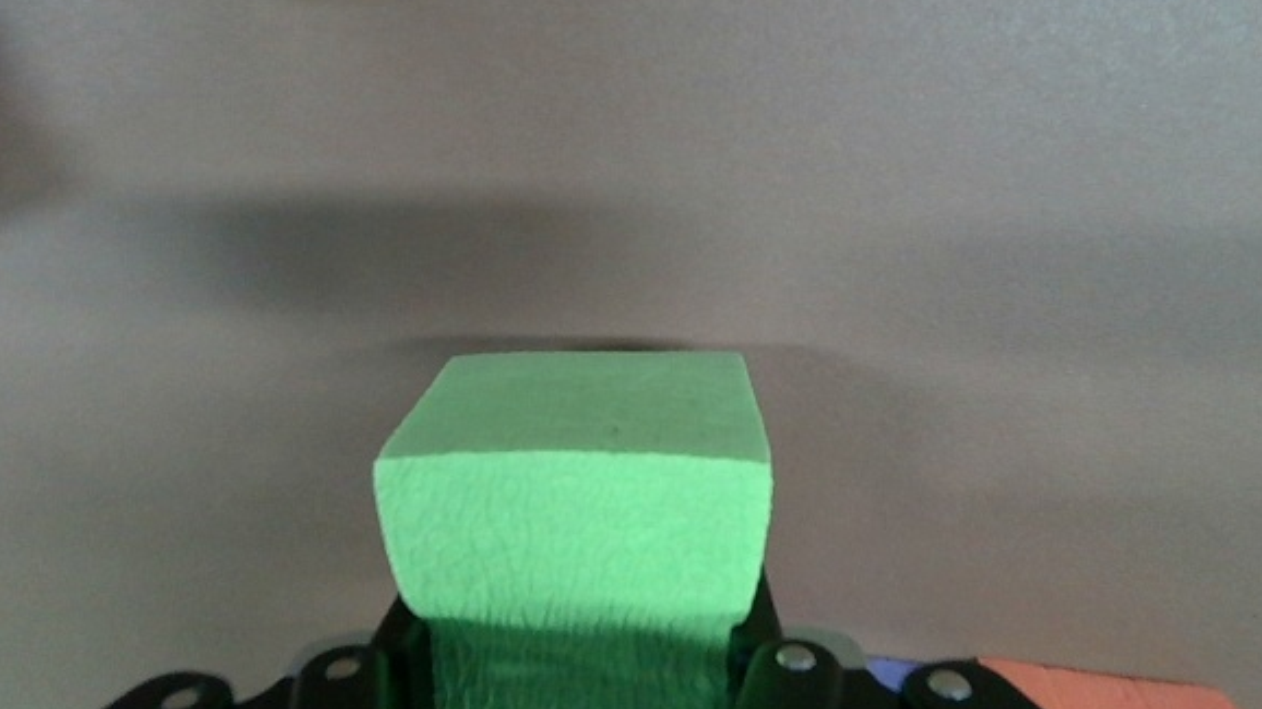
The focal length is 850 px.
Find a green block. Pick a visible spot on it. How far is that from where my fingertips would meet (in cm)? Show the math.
Where the fingertips would meet: at (591, 579), depth ≈ 16.4 cm
Green block: at (577, 498), depth ≈ 12.3 cm
Ahead = object depth − fingertip depth = 12.3 − 16.4 = -4.1 cm
Right of the fingertips ≈ 0.1 cm
Down from the fingertips ≈ -2.7 cm
Distance = √(ahead² + right² + down²) = √((-4.1)² + 0.1² + (-2.7)²) = 4.9 cm
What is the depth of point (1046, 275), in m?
0.201
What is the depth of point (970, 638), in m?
0.223
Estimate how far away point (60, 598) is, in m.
0.249
